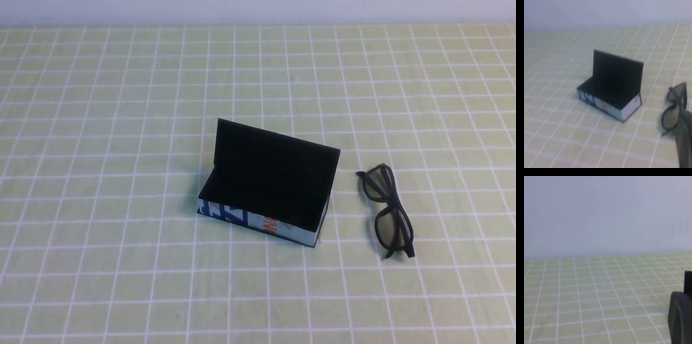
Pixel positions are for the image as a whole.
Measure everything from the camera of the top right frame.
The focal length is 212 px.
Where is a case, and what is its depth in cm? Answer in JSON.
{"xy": [612, 85], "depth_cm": 51.7}
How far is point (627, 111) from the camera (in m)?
0.475
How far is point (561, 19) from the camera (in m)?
1.017
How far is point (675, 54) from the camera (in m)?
0.640
